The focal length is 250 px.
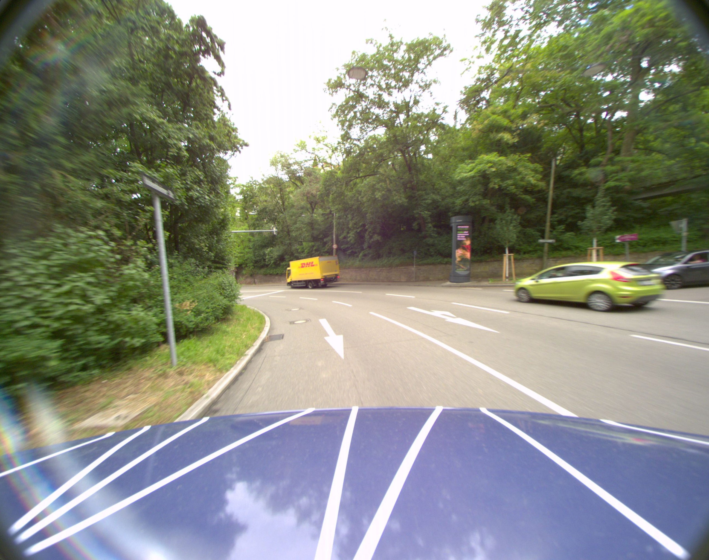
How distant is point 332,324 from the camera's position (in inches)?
354

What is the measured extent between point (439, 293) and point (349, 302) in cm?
569

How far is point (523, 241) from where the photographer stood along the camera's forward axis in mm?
20091

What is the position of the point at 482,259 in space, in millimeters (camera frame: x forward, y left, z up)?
(21179, -10773, 1993)

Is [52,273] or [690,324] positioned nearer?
[52,273]

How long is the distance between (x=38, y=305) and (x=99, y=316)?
0.53 metres

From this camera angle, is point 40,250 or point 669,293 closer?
point 40,250

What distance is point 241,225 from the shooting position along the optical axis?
151 feet

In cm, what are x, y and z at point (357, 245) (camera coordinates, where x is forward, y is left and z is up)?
(3207, -20, 475)

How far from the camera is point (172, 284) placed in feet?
20.3

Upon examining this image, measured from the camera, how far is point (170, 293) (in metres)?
6.16

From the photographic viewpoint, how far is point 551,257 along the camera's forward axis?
1890 cm

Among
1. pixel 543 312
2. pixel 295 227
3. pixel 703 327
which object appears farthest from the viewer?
pixel 295 227

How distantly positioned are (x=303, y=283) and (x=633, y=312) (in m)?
25.0

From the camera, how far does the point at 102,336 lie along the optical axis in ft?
11.7

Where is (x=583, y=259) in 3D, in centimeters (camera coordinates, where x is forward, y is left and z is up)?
(1790, -1635, 168)

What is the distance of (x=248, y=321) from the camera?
9.32m

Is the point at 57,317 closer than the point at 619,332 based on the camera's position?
Yes

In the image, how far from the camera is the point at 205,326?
5896 mm

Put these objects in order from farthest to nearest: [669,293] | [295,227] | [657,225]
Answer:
[295,227]
[657,225]
[669,293]

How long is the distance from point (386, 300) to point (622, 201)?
1947 centimetres

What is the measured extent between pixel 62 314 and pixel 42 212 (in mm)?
1627

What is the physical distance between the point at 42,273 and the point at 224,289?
5248 mm
